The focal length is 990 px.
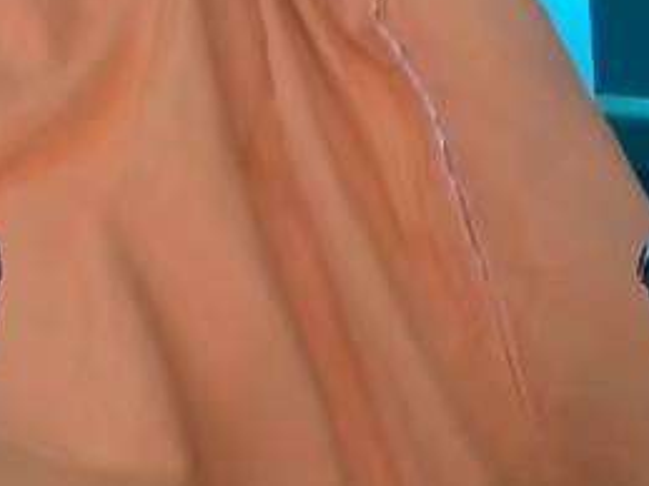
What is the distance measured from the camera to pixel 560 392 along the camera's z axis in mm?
194

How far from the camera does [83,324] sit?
0.204 m

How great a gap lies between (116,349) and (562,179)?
0.331 ft

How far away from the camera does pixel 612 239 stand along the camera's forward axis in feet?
0.688

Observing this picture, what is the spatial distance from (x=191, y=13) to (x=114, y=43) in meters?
0.025

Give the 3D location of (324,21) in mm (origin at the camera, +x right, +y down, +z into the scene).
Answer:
(0, -58, 257)

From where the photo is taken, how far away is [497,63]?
23.4 centimetres

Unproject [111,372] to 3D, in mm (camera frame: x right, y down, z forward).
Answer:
(-43, 26, 195)

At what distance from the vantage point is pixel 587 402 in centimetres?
19.3

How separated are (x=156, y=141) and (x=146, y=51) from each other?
0.039m

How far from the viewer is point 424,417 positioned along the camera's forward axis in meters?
0.192

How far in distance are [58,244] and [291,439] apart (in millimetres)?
73

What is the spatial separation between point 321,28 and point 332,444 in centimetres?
11.4

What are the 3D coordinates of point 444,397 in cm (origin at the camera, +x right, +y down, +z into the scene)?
(2.3, 3.0, 19.5)

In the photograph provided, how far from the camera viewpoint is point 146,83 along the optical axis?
9.75 inches

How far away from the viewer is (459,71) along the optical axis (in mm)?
234

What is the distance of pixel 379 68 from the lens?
0.245 metres

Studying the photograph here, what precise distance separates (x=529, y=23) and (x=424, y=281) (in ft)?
0.245
